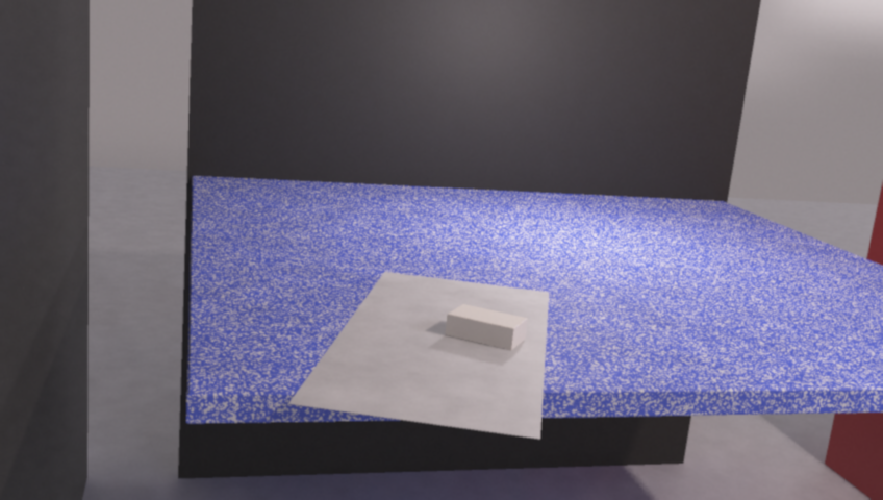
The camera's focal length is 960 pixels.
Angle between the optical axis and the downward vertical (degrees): 76
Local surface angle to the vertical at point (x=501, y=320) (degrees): 89
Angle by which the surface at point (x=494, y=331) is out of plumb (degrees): 0
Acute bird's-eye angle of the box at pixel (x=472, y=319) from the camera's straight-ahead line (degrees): 67
